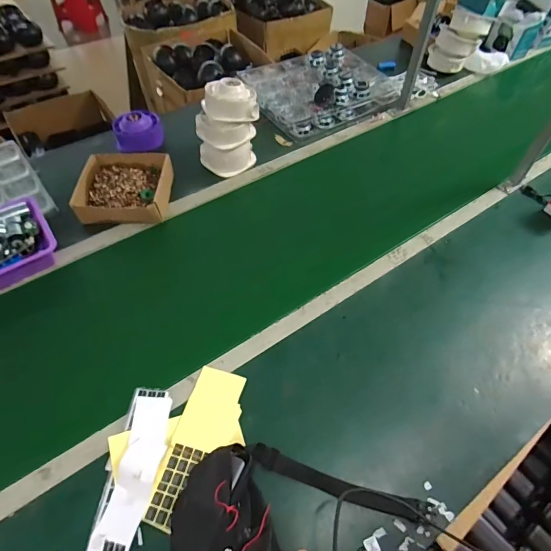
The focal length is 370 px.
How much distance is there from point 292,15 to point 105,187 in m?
1.792

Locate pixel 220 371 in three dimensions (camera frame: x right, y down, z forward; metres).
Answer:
(-0.104, 0.182, 0.695)

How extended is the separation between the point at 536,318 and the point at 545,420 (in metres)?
0.214

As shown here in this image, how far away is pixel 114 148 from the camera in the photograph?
1.096m

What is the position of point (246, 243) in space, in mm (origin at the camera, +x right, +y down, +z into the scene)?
(-97, -108, 1230)

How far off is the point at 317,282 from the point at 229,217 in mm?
371

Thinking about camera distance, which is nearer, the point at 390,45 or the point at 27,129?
the point at 390,45

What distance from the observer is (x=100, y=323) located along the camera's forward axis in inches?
51.34

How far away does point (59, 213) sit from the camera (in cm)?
95.6

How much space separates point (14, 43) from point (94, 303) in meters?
1.597

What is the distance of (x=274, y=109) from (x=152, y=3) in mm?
1187

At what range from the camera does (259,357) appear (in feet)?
2.327

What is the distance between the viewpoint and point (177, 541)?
50.1 centimetres

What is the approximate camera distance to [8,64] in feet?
6.258

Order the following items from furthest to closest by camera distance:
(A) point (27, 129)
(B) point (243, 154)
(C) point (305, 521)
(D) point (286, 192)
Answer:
1. (A) point (27, 129)
2. (D) point (286, 192)
3. (B) point (243, 154)
4. (C) point (305, 521)

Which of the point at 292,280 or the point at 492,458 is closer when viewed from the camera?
the point at 492,458

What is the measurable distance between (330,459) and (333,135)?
0.927 m

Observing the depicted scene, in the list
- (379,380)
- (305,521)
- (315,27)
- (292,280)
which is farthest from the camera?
(315,27)

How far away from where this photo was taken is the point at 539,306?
2.523 feet

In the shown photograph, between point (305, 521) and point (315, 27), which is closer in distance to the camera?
point (305, 521)

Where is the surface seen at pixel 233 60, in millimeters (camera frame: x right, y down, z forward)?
(-186, -962, 1642)

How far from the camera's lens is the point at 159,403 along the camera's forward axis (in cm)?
65.2

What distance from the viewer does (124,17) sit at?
183.1 centimetres
